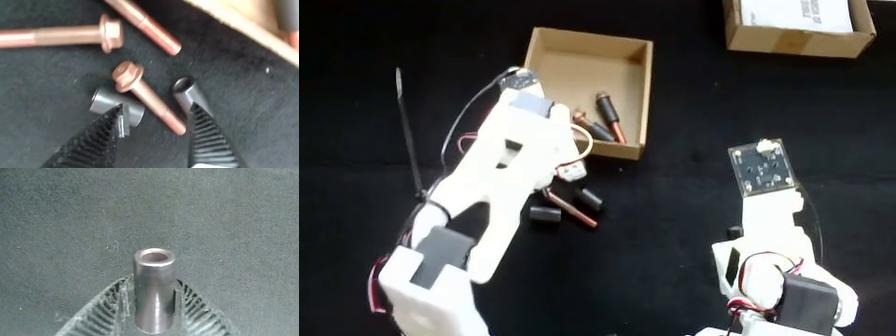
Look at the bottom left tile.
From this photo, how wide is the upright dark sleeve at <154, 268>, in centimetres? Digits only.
1.8
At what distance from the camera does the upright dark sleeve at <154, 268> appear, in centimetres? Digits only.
10.8
